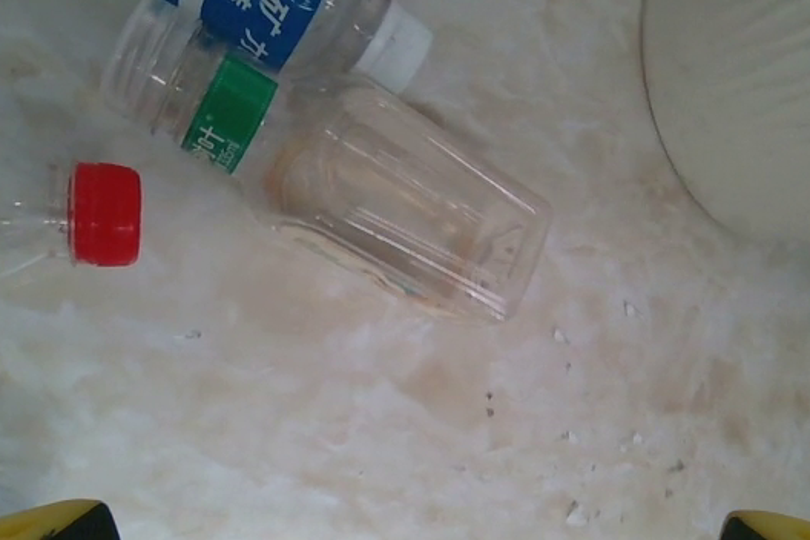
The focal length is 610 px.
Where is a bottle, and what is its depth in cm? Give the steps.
Location: (352, 172)
Endpoints: (121, 40), (531, 274)
Apparent size = √((531 − 121)² + (274 − 40)²) = 472 px
Real size ≈ 20.1 cm
Depth = focal length × real size / apparent size = 610 × 20.1 / 472 = 26.0 cm
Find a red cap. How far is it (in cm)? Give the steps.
Location: (106, 190)
Endpoints: (105, 164), (105, 266)
Apparent size = 266 − 164 = 102 px
Real size ≈ 3.1 cm
Depth = focal length × real size / apparent size = 610 × 3.1 / 102 = 18.5 cm
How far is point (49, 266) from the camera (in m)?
0.21
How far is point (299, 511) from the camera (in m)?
0.25
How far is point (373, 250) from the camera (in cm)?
26.4
